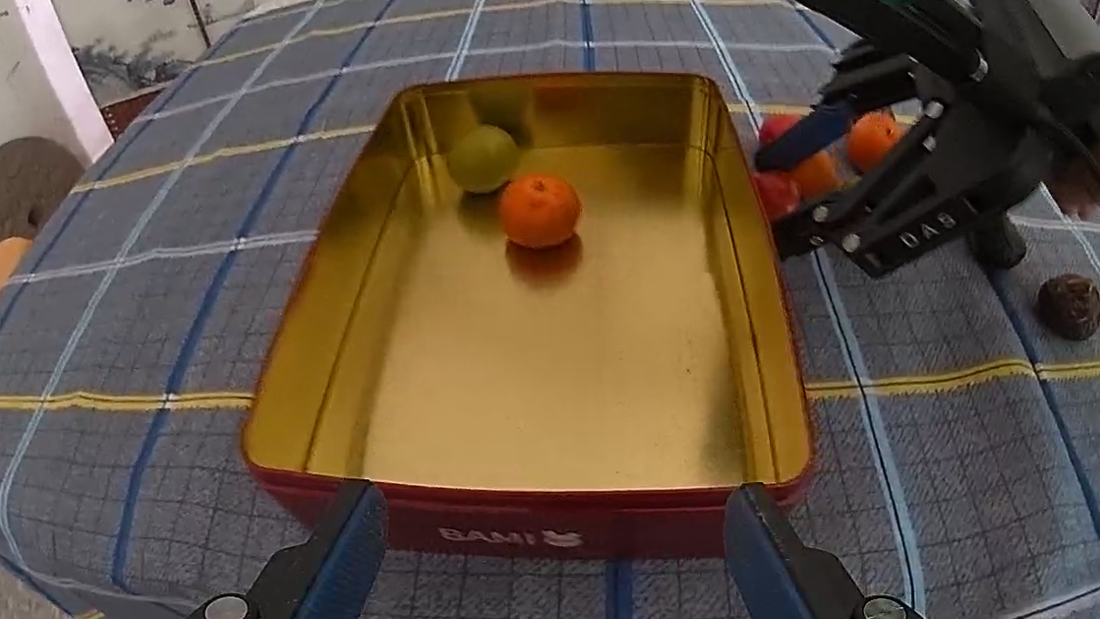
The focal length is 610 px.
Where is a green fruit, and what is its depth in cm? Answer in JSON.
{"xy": [485, 159], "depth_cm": 30.2}
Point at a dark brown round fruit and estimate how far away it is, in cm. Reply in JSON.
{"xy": [1067, 305], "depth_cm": 21.8}
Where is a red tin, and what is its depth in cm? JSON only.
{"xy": [508, 535], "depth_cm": 17.7}
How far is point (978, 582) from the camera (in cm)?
16.5
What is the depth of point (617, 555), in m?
0.19
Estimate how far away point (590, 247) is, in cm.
28.9
